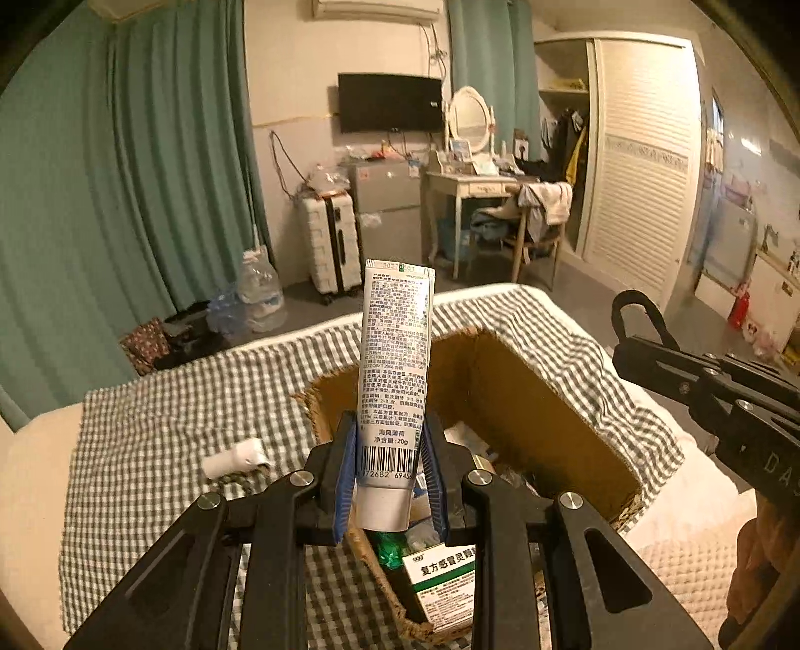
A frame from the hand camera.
Does sliding the tube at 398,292 across to the cardboard box at 479,384 bring it closer to the camera or take it farther from the camera?
=> Farther.
Looking at this image, is the tube narrow enough for a gripper whose fingers open to 2 in?
=> Yes.
